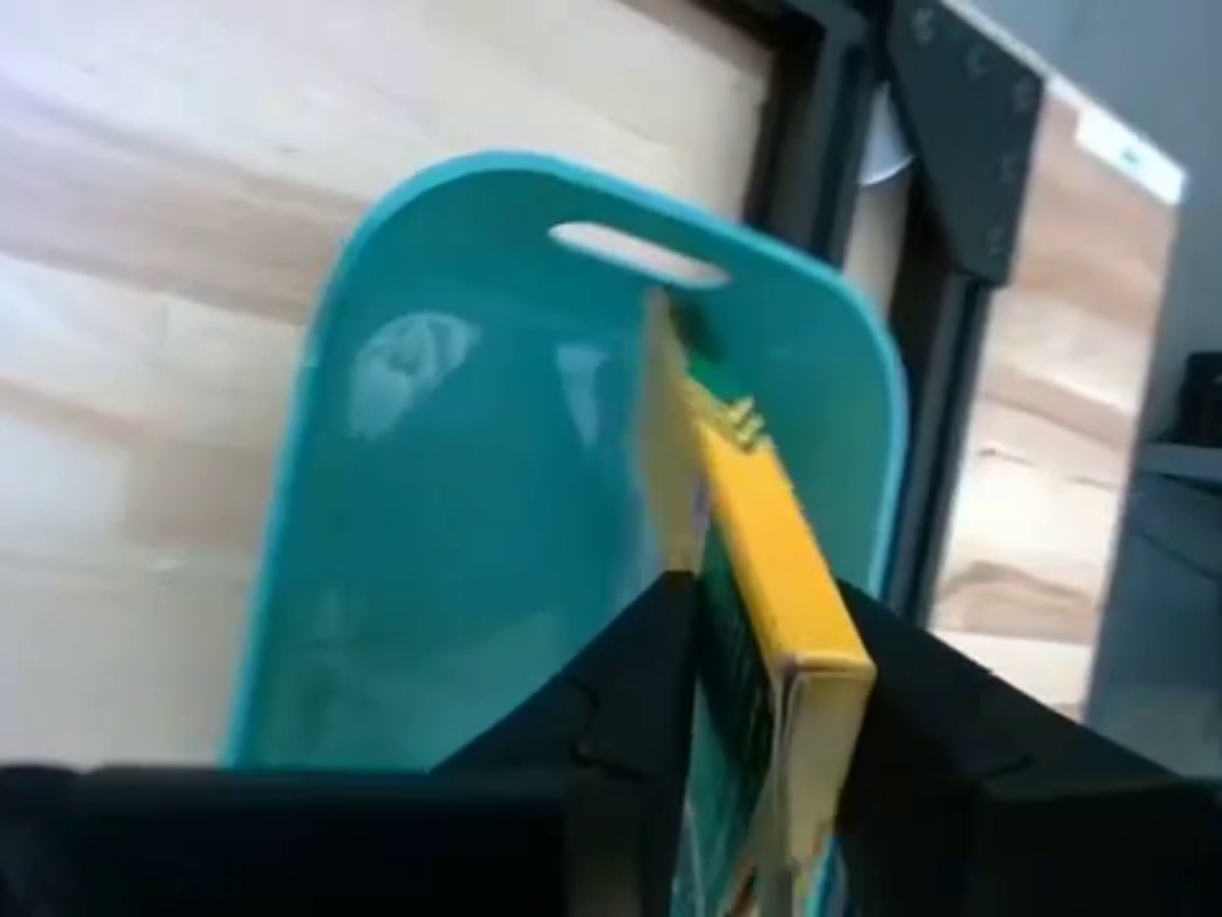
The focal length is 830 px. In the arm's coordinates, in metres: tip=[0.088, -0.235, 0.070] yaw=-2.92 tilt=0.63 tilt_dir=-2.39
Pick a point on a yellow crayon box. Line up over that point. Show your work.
Yellow crayon box: pixel (752, 612)
Where the gripper would land: (518, 529)
Gap right in the picture ≈ -0.015 m (measured in the arm's xy plane; from this camera angle, the point appears right of the landing spot)
Gap up in the picture ≈ 0.005 m (measured in the arm's xy plane; from this camera angle, the point appears below the landing spot)
Picture right, in the arm's axes = (cos(yaw), sin(yaw)) = (cos(-2.92), sin(-2.92)) = (-0.976, -0.220)
Picture up, in the arm's axes = (-sin(yaw), cos(yaw)) = (0.220, -0.976)
Move = gap right × picture right + gap up × picture up = -0.015 × (-0.976, -0.220) + 0.005 × (0.220, -0.976) = (0.016, -0.002) m
Target = tip + move = (0.088, -0.235) + (0.016, -0.002) = (0.104, -0.237) m
Distance to move = √(0.016² + (-0.002)²) = 0.016 m
Lined up to begin with (within 0.02 m)? 0.016 < 0.02, so yes
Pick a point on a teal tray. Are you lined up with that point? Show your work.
Teal tray: pixel (454, 485)
Where the gripper would land: (518, 529)
Gap right in the picture ≈ -0.014 m
Gap up in the picture ≈ 0.010 m
Picture right, in the arm's axes = (cos(yaw), sin(yaw)) = (cos(-2.92), sin(-2.92)) = (-0.976, -0.220)
Picture up, in the arm's axes = (-sin(yaw), cos(yaw)) = (0.220, -0.976)
Move = gap right × picture right + gap up × picture up = -0.014 × (-0.976, -0.220) + 0.010 × (0.220, -0.976) = (0.016, -0.007) m
Target = tip + move = (0.088, -0.235) + (0.016, -0.007) = (0.104, -0.242) m
Distance to move = √(0.016² + (-0.007)²) = 0.017 m
Lined up (within 0.02 m)? 0.017 < 0.02, so yes
